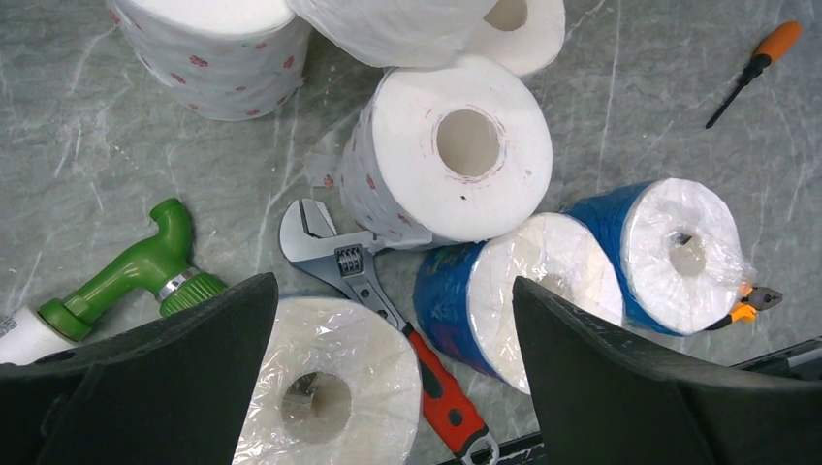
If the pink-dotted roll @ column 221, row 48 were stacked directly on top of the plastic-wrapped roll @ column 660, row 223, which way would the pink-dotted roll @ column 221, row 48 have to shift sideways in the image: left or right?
right
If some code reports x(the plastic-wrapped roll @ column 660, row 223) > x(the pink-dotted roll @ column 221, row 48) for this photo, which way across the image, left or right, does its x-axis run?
right
